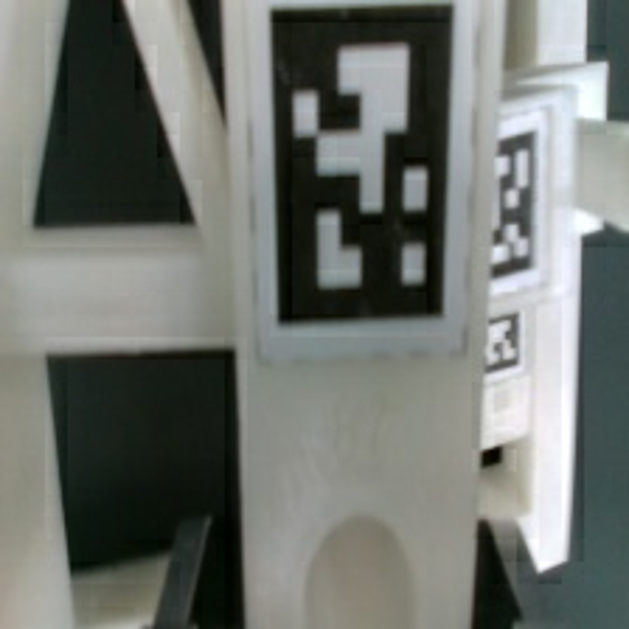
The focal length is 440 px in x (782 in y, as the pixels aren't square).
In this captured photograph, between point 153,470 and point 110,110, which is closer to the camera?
point 110,110

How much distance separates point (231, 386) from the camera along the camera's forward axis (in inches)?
8.60

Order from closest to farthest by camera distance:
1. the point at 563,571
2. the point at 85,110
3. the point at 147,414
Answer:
the point at 85,110 < the point at 147,414 < the point at 563,571

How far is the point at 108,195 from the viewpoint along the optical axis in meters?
0.20

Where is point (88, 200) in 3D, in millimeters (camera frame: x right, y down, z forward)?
(-103, -27, 199)

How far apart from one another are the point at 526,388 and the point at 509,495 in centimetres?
3.4

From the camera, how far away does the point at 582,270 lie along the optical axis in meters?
0.23

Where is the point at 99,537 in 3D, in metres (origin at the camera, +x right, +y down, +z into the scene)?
(-0.110, 0.064, 0.224)

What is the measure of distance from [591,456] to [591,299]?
51mm

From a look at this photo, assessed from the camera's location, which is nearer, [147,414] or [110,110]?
[110,110]

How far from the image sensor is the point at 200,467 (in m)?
0.22

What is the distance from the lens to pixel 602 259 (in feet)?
0.74

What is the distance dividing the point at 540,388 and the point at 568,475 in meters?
0.03

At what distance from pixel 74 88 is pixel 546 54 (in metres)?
0.20

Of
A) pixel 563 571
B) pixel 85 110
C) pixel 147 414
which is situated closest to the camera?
pixel 85 110

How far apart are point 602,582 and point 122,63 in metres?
0.29

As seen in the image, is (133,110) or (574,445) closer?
(133,110)

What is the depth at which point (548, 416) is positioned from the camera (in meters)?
0.20

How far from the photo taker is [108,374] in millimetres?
212

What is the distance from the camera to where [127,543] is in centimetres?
22.6

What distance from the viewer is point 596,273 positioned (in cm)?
22.7

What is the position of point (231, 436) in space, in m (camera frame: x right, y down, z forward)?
(-0.044, 0.036, 0.222)

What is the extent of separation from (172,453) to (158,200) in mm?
71
